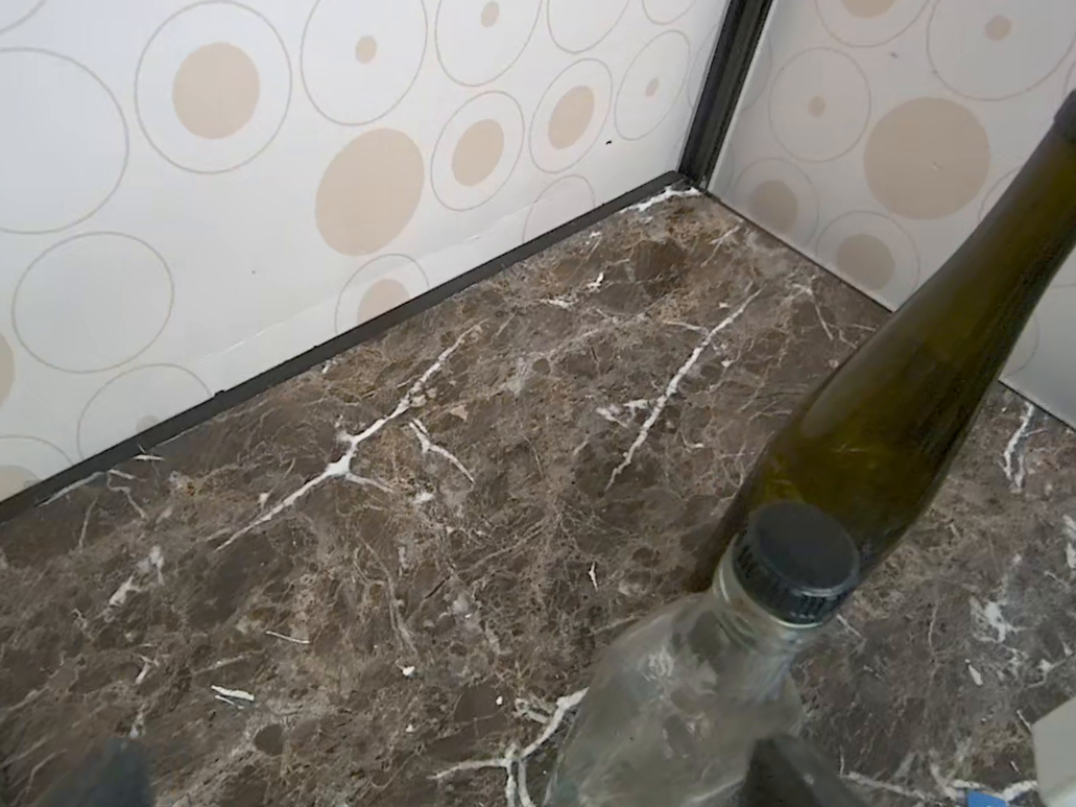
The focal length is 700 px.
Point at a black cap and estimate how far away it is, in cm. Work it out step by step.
Location: (796, 564)
Endpoints: (762, 605), (829, 515)
Size in pixels = √((829 - 762)² + (605 - 515)²) = 112 px
Physical size ≈ 2.9 cm
Depth = focal length × physical size / size in pixels = 700 × 2.9 / 112 = 18.1 cm
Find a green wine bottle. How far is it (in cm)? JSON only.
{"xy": [865, 446], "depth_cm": 31.8}
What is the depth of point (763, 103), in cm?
74.5
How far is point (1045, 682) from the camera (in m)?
0.433
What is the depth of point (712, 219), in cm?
72.7
